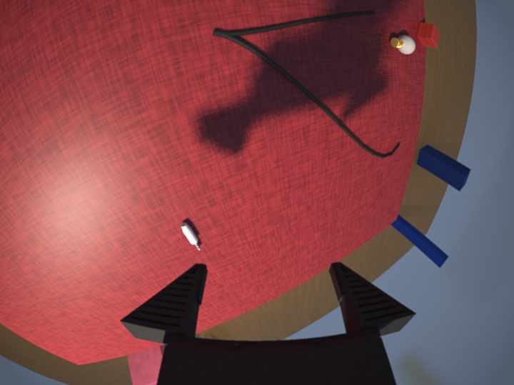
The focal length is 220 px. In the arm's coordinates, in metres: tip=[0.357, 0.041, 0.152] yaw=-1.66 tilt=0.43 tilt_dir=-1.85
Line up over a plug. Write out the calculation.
Plug: pixel (190, 235)
Spot straight below the gripper: (224, 193)
Offset right in the picture ≈ -0.039 m
Offset up in the picture ≈ -0.032 m
Picture right, in the arm's axes = (cos(yaw), sin(yaw)) = (cos(-1.66), sin(-1.66)) = (-0.089, -0.996)
Picture up, in the arm's axes = (-sin(yaw), cos(yaw)) = (0.996, -0.089)
Move = offset right × picture right + offset up × picture up = -0.039 × (-0.089, -0.996) + (-0.032) × (0.996, -0.089) = (-0.028, 0.042) m
Target = tip + move = (0.357, 0.041) + (-0.028, 0.042) = (0.329, 0.083) m
Length of the move = √((-0.028)² + 0.042²) = 0.050 m
Lined up before moving (within 0.02 m)? 0.050 ≥ 0.02, so no
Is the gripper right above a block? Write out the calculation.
Block: pixel (428, 35)
Spot straight below the gripper: (224, 193)
Offset right in the picture ≈ 0.268 m
Offset up in the picture ≈ 0.189 m
Picture right, in the arm's axes = (cos(yaw), sin(yaw)) = (cos(-1.66), sin(-1.66)) = (-0.089, -0.996)
Picture up, in the arm's axes = (-sin(yaw), cos(yaw)) = (0.996, -0.089)
Move = offset right × picture right + offset up × picture up = 0.268 × (-0.089, -0.996) + 0.189 × (0.996, -0.089) = (0.164, -0.284) m
Target = tip + move = (0.357, 0.041) + (0.164, -0.284) = (0.521, -0.243) m
Length of the move = √(0.164² + (-0.284)²) = 0.328 m
Lined up (within 0.02 m)? 0.328 ≥ 0.02, so no
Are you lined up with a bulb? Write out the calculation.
Bulb: pixel (404, 44)
Spot straight below the gripper: (224, 193)
Offset right in the picture ≈ 0.205 m
Offset up in the picture ≈ 0.158 m
Picture right, in the arm's axes = (cos(yaw), sin(yaw)) = (cos(-1.66), sin(-1.66)) = (-0.089, -0.996)
Picture up, in the arm's axes = (-sin(yaw), cos(yaw)) = (0.996, -0.089)
Move = offset right × picture right + offset up × picture up = 0.205 × (-0.089, -0.996) + 0.158 × (0.996, -0.089) = (0.139, -0.218) m
Target = tip + move = (0.357, 0.041) + (0.139, -0.218) = (0.496, -0.177) m
Length of the move = √(0.139² + (-0.218)²) = 0.259 m
Lined up (within 0.02 m)? 0.259 ≥ 0.02, so no
